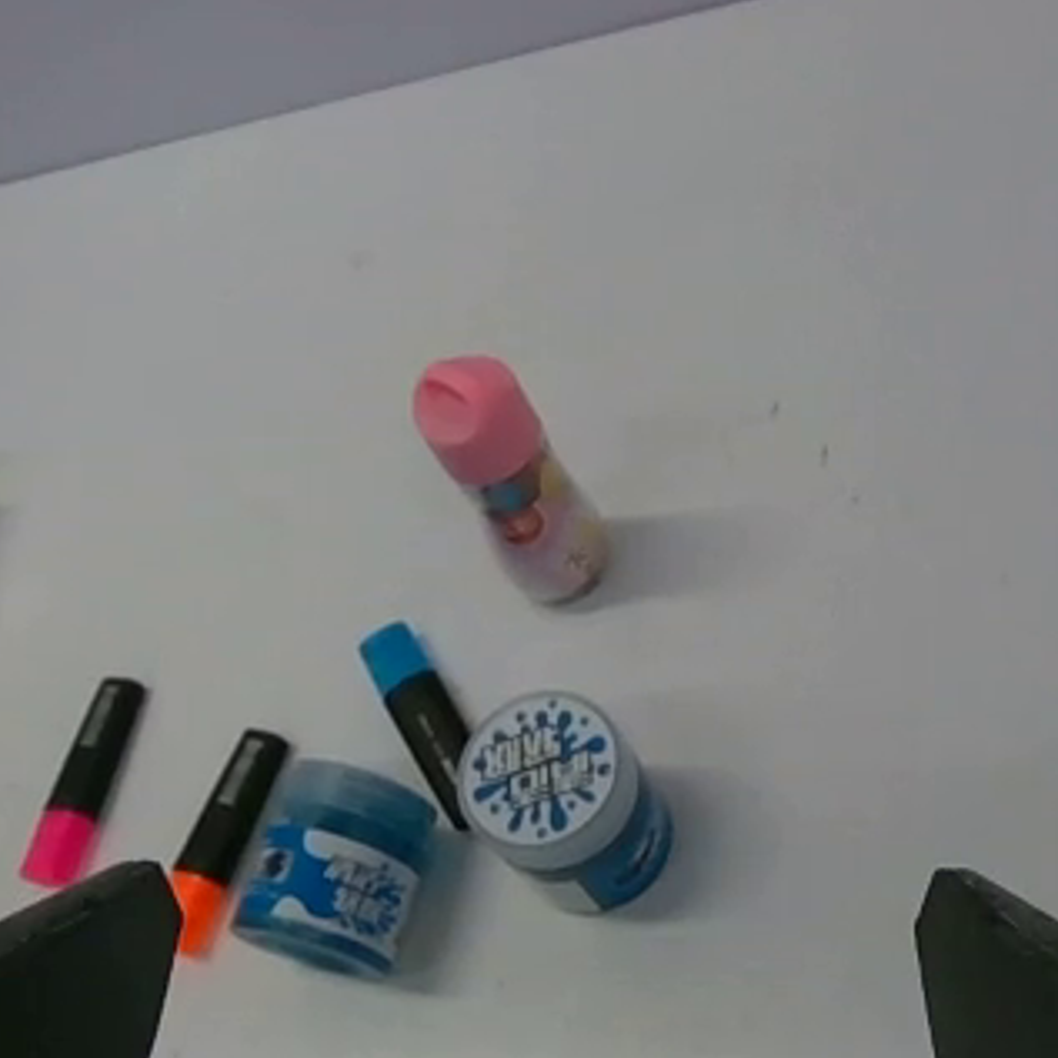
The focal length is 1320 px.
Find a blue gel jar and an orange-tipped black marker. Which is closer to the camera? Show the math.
Blue gel jar: pixel (348, 839), depth ≈ 49.6 cm
Orange-tipped black marker: pixel (208, 862), depth ≈ 56.4 cm
Depths: 49.6 < 56.4
Closer to the camera: blue gel jar
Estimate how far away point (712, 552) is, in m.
0.573
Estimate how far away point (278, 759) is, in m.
0.588
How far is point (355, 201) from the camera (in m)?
0.755
